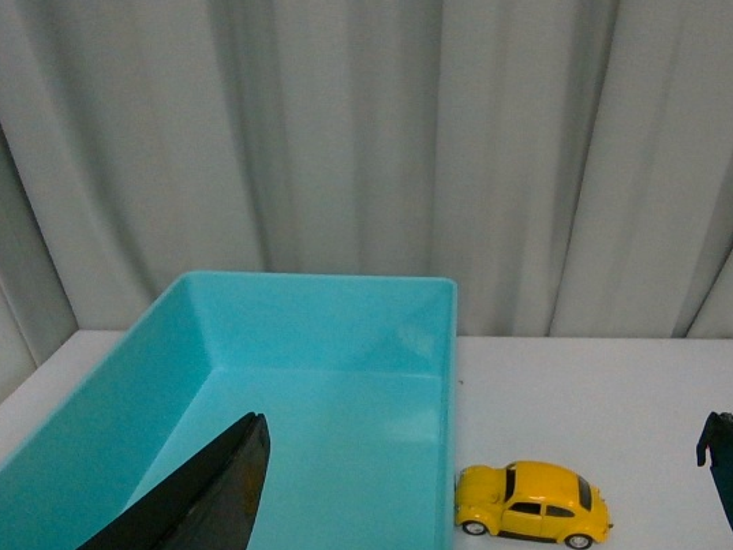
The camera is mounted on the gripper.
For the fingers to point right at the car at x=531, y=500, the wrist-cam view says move down.
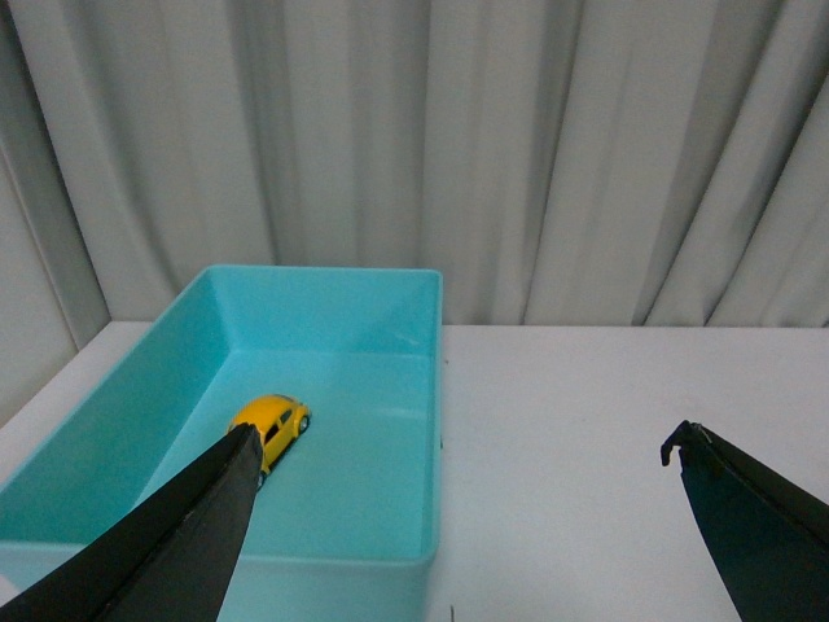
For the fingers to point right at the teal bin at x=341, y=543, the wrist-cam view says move down.
